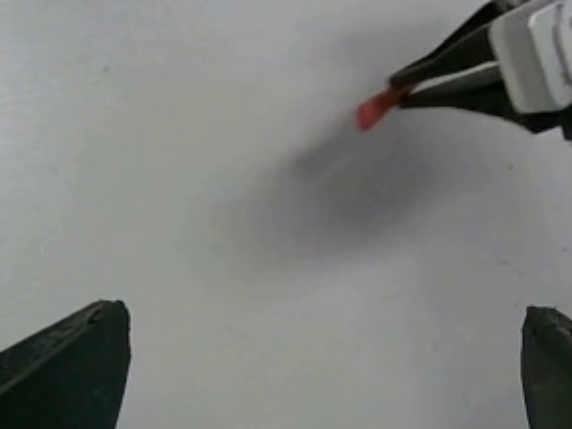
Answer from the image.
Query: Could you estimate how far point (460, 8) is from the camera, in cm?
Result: 62.3 cm.
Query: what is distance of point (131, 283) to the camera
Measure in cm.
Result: It's roughly 44.1 cm from the lens.
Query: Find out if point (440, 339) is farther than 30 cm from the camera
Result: yep
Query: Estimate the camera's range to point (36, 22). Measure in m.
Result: I'd say 0.427 m.
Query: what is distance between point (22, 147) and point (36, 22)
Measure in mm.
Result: Close to 68 mm.
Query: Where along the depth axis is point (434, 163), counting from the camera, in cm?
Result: Its depth is about 58.8 cm.
